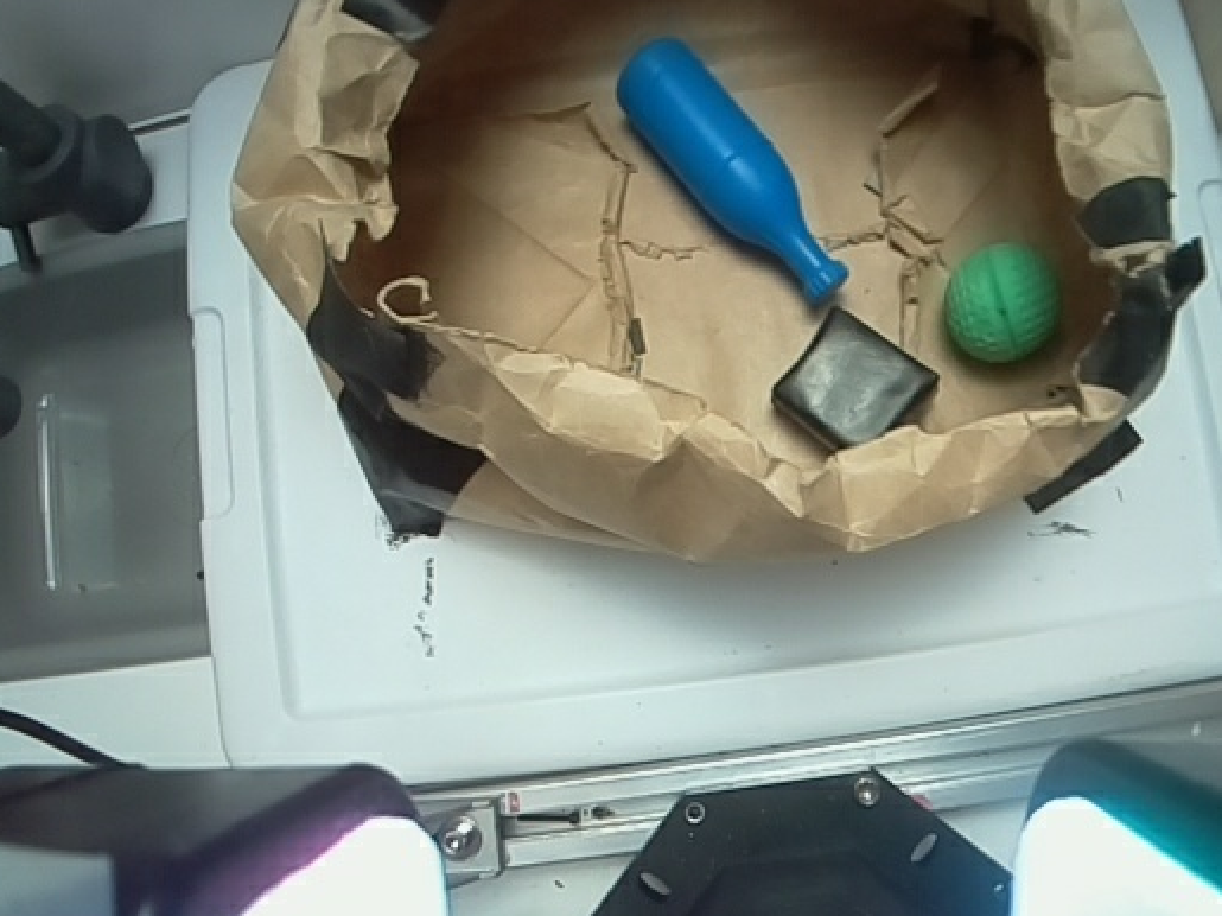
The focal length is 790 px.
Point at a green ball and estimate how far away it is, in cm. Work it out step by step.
Position in the image: (1004, 288)
Endpoints: (1002, 245), (1002, 361)
Span in pixels = 361 - 245 = 116 px
True span ≈ 4.1 cm
Depth = focal length * true span / span in pixels = 790 * 4.1 / 116 = 27.9 cm
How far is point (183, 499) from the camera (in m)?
0.306
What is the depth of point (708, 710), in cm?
28.0
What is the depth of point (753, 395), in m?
0.291
